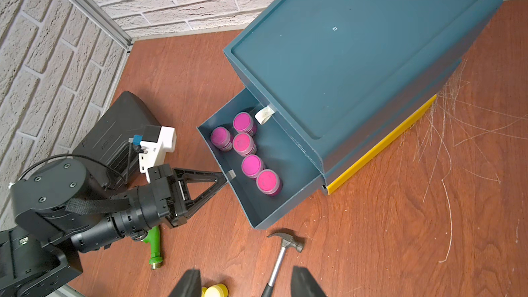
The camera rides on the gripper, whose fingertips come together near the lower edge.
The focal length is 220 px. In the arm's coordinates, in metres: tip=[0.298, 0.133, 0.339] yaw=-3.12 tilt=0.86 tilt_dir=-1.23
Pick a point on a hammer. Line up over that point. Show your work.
Hammer: at (288, 242)
Where the gripper would land: (313, 252)
Offset right in the image ≈ -0.041 m
Offset up in the image ≈ 0.014 m
Image right, in the arm's axes = (cos(yaw), sin(yaw)) = (cos(-3.12), sin(-3.12)) = (-1.000, -0.022)
Image up, in the arm's axes = (-sin(yaw), cos(yaw)) = (0.022, -1.000)
Move = offset right × image right + offset up × image up = -0.041 × (-1.000, -0.022) + 0.014 × (0.022, -1.000) = (0.041, -0.013) m
Target = tip + move = (0.298, 0.133) + (0.041, -0.013) = (0.339, 0.120) m
Distance to move = √(0.041² + (-0.013)²) = 0.043 m
Lined up already (within 0.02 m)? 0.043 ≥ 0.02, so no
